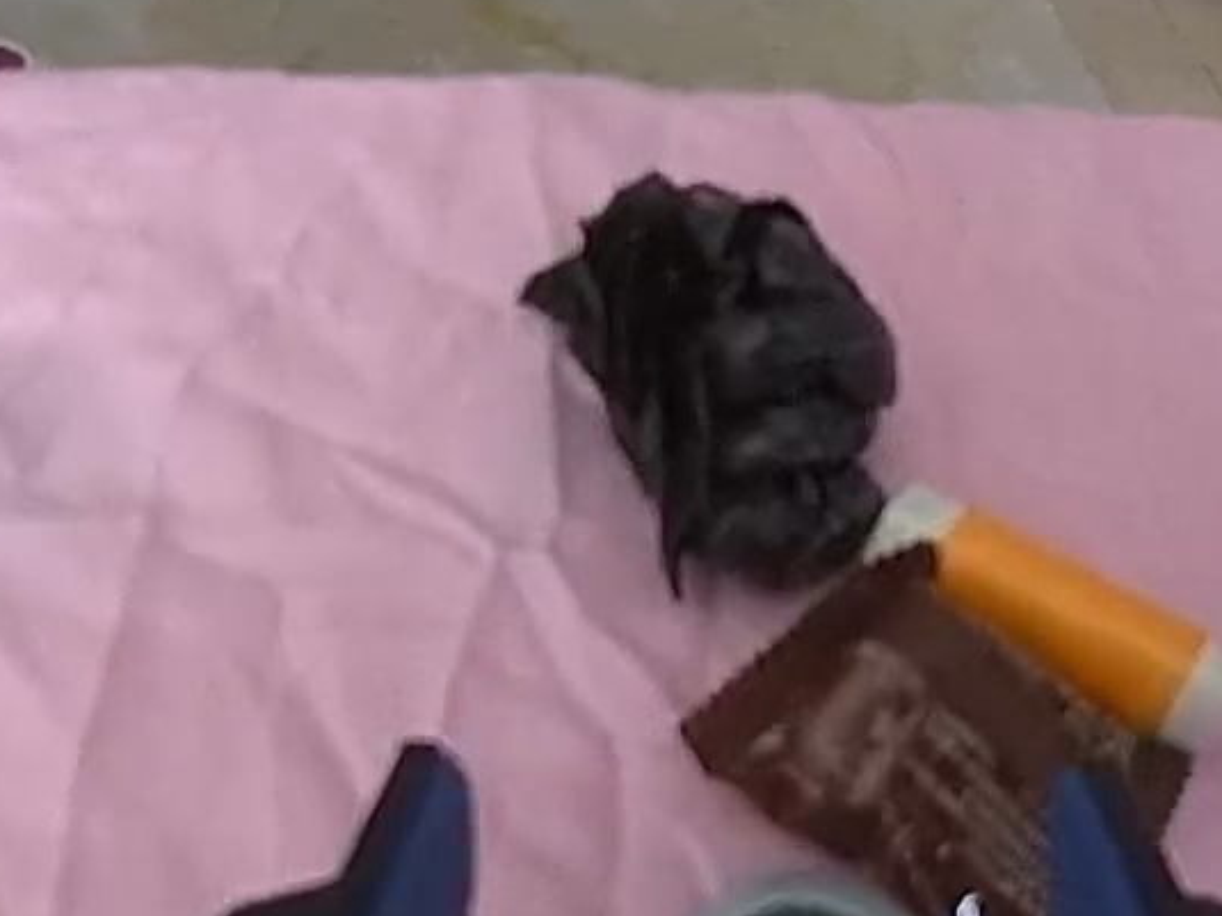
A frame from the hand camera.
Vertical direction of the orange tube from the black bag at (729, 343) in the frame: down
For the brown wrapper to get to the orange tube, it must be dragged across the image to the right.
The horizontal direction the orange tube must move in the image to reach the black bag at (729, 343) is left.
